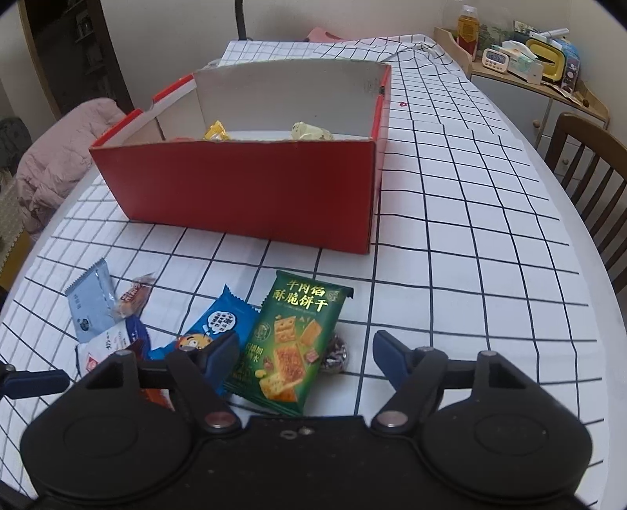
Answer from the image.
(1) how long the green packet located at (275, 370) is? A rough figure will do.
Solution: 3 inches.
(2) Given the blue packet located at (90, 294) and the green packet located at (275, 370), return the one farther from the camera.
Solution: The blue packet.
